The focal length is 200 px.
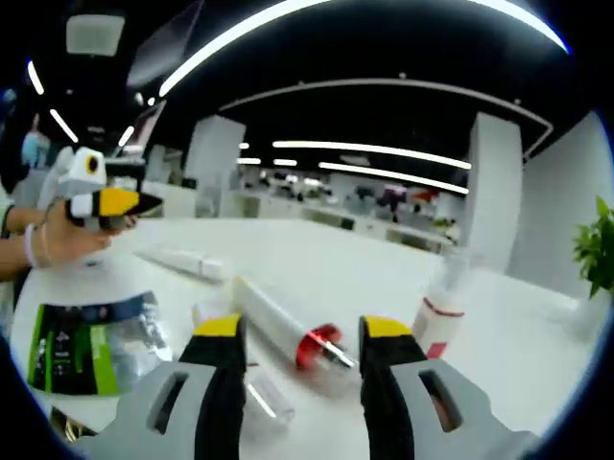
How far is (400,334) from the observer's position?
80mm

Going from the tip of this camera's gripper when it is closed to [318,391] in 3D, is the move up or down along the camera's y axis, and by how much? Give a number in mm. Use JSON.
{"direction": "down", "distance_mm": 66}

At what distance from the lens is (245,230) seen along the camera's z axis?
0.62m

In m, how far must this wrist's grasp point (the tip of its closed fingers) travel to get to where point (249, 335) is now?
0.09

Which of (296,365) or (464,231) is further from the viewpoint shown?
(464,231)

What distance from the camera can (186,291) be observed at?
213 millimetres

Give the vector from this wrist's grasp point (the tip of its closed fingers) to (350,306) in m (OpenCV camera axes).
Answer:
(0.052, 0.049, 0.135)

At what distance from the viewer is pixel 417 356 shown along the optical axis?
0.06 metres

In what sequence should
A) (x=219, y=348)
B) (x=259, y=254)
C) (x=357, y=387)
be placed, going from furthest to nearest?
(x=259, y=254) > (x=357, y=387) > (x=219, y=348)

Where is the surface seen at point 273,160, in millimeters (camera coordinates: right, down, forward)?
(-729, -1680, 4675)

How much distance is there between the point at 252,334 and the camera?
17.1 cm

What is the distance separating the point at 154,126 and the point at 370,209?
4208 mm

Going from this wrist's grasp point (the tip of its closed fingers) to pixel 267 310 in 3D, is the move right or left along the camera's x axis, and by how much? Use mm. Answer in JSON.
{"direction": "left", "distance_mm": 45}

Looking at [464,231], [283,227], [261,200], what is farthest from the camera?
[261,200]

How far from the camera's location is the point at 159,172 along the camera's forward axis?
3738 mm

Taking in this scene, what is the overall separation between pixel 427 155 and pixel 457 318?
411.7 centimetres

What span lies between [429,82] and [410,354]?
2.90 metres

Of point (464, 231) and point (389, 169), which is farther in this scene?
point (389, 169)

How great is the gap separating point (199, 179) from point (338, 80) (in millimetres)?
3252

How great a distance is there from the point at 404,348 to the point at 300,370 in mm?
104

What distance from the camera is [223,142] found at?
3.91 metres

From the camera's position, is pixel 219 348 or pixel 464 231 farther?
pixel 464 231

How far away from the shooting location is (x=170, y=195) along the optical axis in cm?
175.8

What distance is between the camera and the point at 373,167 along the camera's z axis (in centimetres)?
408.7

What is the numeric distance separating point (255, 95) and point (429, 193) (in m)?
3.97

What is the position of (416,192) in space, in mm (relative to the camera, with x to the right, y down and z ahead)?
(2385, -814, 3820)

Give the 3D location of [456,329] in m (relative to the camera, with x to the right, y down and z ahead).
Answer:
(0.101, 0.066, 0.096)
